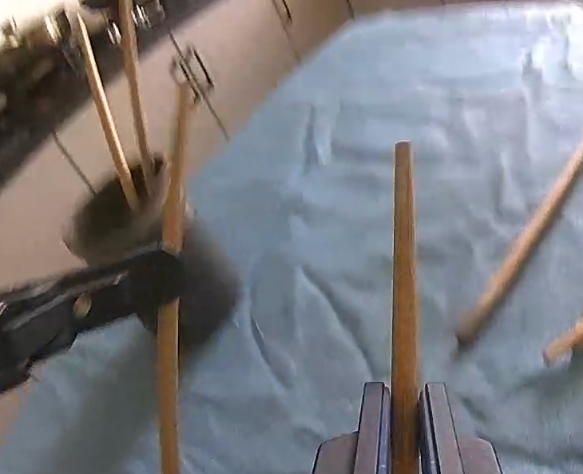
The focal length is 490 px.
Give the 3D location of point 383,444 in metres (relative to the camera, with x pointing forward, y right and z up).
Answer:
(0.088, 0.017, -0.040)

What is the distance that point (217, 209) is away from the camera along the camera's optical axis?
40.6cm

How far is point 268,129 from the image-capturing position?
47.6 cm

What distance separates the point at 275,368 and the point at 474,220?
0.14 meters

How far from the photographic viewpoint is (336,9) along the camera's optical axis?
5.173 ft

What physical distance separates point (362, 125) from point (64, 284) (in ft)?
1.09

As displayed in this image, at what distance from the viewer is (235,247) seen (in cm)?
35.5

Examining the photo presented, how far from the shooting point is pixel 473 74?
40.0 cm

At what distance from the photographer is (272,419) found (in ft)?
0.78

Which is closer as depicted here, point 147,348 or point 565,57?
point 147,348

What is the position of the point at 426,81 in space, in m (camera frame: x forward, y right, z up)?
(0.421, 0.118, 0.143)

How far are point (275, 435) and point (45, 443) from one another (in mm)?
193

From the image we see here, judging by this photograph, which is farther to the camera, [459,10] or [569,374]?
[459,10]

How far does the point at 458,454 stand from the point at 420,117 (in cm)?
33.9

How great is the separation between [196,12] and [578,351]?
3.969 feet

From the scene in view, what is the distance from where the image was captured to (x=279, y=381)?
0.827 feet

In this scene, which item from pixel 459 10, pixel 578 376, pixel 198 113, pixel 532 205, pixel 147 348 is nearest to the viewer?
pixel 578 376

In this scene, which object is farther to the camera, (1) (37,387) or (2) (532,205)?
(1) (37,387)

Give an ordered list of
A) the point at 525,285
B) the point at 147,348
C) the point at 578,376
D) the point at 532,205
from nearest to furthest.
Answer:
the point at 578,376, the point at 525,285, the point at 532,205, the point at 147,348

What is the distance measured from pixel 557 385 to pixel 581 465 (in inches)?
1.56

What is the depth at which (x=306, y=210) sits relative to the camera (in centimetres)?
35.0

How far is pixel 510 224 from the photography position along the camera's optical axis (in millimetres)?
260

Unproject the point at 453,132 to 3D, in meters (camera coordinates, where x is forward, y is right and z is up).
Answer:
(0.347, 0.118, 0.080)
